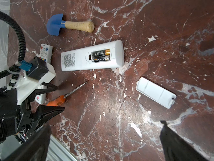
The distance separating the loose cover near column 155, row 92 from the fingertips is 131 millimeters.
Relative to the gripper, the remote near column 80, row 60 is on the left.
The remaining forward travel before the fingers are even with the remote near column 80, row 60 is 179 millimeters.
